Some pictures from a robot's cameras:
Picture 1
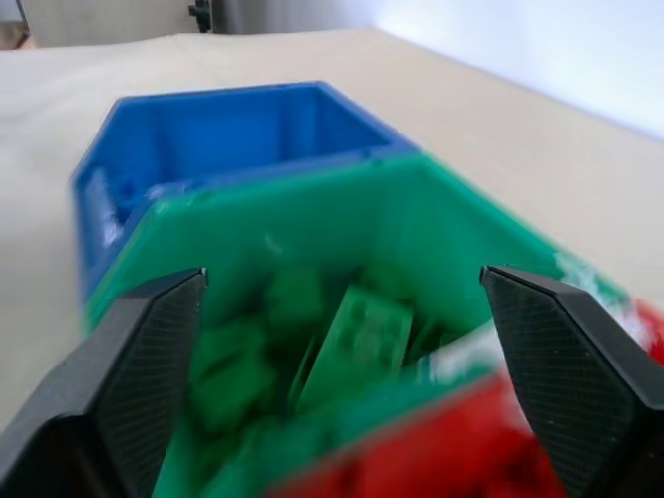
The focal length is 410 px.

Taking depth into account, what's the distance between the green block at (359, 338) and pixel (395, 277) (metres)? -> 0.063
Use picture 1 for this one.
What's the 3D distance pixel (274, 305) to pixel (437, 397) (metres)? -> 0.106
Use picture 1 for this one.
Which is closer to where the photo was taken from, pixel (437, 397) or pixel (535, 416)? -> pixel (535, 416)
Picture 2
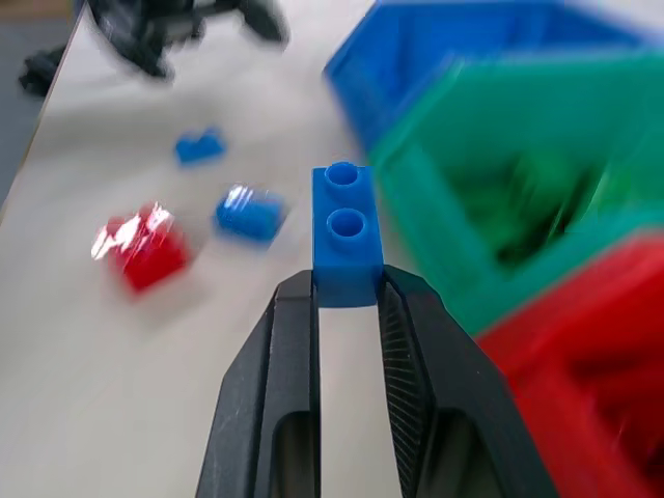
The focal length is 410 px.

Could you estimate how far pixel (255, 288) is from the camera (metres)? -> 0.201
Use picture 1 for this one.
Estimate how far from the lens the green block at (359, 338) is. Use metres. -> 0.177
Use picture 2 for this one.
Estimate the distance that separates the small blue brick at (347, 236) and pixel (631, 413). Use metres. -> 0.107
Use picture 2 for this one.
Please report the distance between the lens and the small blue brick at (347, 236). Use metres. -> 0.101
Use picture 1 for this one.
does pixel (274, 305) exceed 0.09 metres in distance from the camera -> yes
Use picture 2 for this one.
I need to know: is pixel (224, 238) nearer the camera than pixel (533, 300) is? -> no
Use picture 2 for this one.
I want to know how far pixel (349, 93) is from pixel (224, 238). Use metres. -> 0.127
